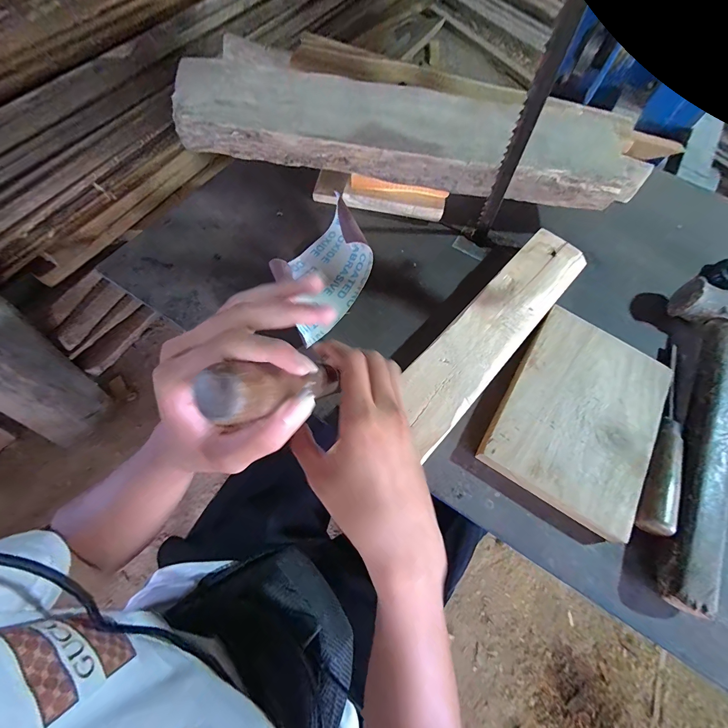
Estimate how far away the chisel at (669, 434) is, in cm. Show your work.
Edge pixels: (677, 349), (640, 530)
Actual size ≈ 19.1 cm
Apparent size = √((677 - 640)² + (530 - 349)²) = 185 px
Focal length ≈ 340 px
Distance = focal length × actual size / apparent size = 340 × 19.1 / 185 = 35.1 cm
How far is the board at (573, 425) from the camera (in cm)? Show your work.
Edge pixels: (633, 347), (546, 503)
Actual size ≈ 18.6 cm
Apparent size = √((633 - 546)² + (503 - 347)²) = 179 px
Distance = focal length × actual size / apparent size = 340 × 18.6 / 179 = 35.3 cm
